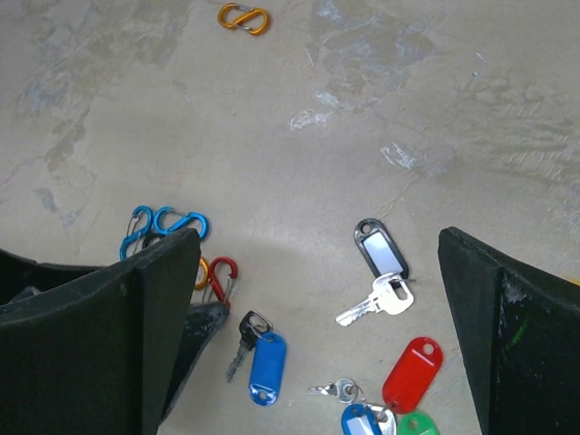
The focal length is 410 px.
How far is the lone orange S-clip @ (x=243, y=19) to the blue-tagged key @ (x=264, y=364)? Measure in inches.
roughly 10.7 inches

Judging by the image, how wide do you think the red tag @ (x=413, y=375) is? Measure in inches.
roughly 0.9 inches

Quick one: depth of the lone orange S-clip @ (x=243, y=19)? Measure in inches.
roughly 13.3 inches

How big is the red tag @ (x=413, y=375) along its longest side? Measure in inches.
roughly 1.9 inches

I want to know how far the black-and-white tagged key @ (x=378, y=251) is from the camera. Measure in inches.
roughly 10.3 inches

